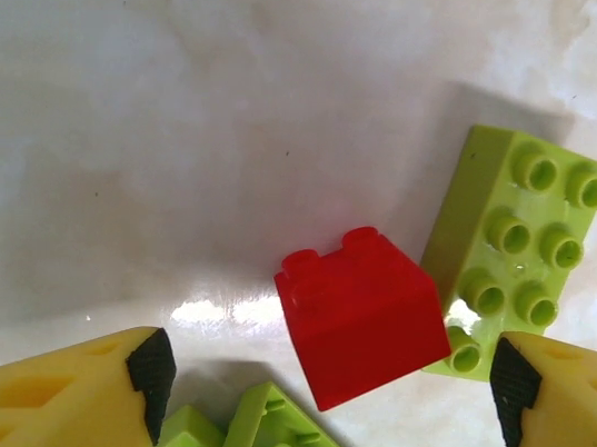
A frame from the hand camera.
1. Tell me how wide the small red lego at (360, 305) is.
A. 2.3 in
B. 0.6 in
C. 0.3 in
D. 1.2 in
D
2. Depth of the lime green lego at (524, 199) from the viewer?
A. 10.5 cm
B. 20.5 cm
A
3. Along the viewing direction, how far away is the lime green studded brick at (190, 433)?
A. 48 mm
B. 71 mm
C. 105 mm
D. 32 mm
C
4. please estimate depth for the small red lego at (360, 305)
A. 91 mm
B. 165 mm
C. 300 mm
A
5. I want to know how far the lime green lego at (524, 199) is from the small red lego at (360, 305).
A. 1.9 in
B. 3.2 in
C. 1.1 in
A
